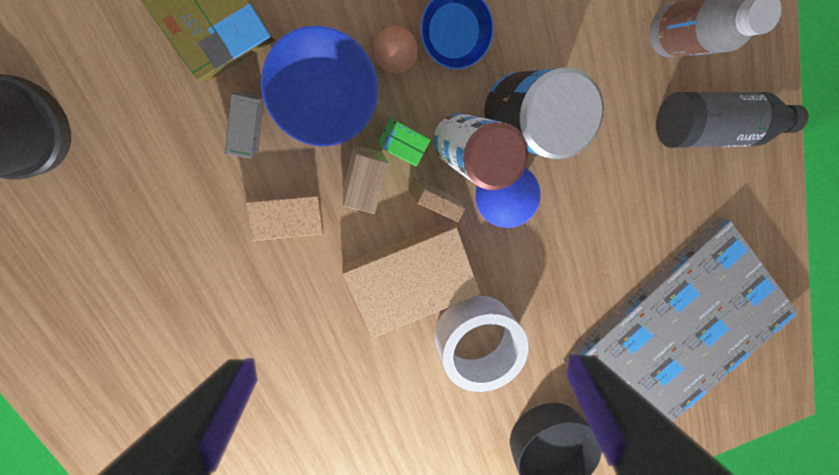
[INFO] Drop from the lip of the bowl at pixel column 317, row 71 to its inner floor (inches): 1.2 inches
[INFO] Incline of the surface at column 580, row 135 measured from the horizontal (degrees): 0 degrees
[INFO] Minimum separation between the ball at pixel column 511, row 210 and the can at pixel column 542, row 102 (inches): 0.6 inches
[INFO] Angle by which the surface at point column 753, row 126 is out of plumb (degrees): 80 degrees
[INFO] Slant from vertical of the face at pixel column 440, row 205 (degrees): 89 degrees
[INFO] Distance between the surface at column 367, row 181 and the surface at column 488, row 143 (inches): 4.6 inches
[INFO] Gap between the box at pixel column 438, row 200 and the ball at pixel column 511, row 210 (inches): 0.8 inches
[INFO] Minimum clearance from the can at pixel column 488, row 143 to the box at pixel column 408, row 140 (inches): 0.6 inches
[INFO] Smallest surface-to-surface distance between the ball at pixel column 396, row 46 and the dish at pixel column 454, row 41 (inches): 0.3 inches
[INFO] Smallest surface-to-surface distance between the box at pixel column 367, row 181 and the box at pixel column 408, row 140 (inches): 0.3 inches
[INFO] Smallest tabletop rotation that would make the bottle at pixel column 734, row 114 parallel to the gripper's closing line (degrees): 0 degrees
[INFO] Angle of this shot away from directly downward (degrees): 20 degrees
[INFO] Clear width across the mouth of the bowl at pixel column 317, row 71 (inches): 3.9 inches
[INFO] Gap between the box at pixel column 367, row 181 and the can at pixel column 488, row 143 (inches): 2.1 inches
